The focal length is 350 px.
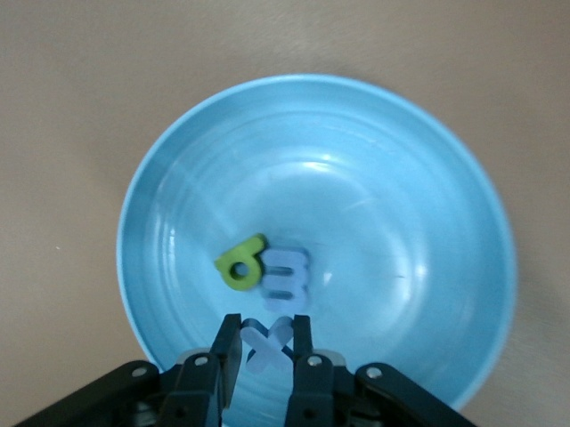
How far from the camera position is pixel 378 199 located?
177 mm

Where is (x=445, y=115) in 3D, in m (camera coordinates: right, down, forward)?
(0.078, -0.050, 0.169)

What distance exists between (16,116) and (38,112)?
0.017 metres

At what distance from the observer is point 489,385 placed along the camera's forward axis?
0.191 metres

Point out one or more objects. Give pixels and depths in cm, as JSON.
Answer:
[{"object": "pale blue letter", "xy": [285, 277], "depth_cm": 19.2}, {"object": "glossy blue plate", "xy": [427, 178], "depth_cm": 16.4}, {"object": "green letter", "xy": [241, 261], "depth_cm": 19.3}]

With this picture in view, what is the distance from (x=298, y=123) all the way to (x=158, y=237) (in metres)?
0.101

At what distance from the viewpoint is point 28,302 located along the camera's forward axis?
0.789 ft

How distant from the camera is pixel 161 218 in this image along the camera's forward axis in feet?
0.633

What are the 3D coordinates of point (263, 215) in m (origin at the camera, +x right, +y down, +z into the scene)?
(-0.014, -0.001, 0.191)

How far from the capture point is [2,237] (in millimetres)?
234

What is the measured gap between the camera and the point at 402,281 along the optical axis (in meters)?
0.183

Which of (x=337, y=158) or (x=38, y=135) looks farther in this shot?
(x=38, y=135)

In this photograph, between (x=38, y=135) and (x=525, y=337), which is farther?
(x=38, y=135)

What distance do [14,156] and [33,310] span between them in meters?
0.107

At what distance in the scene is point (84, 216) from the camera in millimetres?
219

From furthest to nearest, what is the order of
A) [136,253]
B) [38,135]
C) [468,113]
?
[38,135]
[136,253]
[468,113]

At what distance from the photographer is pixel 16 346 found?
0.822ft

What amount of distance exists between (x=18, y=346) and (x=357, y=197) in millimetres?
265
